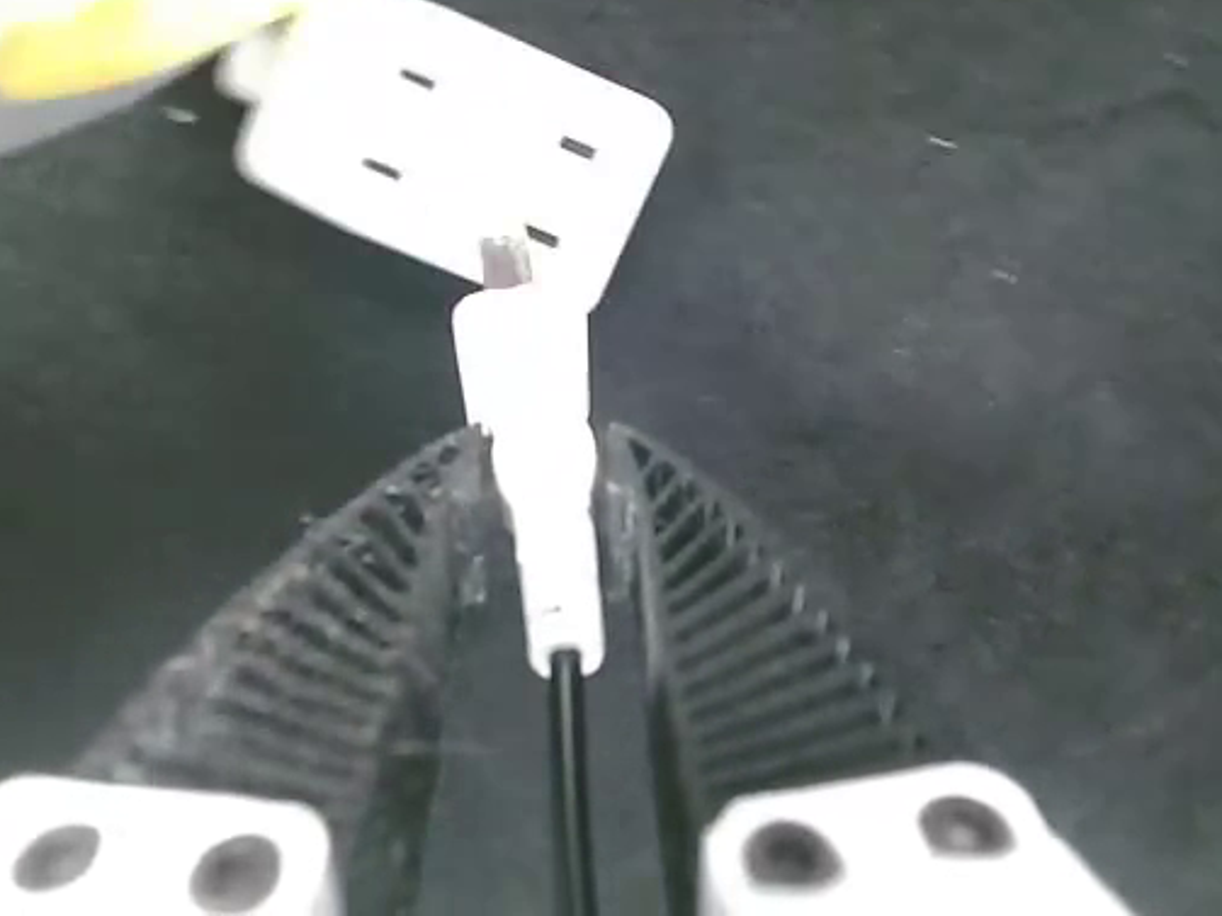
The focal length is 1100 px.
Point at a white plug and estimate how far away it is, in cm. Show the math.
Location: (525, 377)
Endpoints: (517, 288), (546, 675)
Span in the image = sqrt((546 - 517)^2 + (675 - 288)^2) = 388 px
Physical span: about 4.4 cm
Distance from the camera = focal length * physical span / span in the image = 1100 * 4.4 / 388 = 12.5 cm
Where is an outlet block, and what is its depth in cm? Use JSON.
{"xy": [450, 127], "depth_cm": 15.1}
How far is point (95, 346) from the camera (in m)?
0.164
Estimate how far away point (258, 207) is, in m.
0.160
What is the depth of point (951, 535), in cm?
17.1
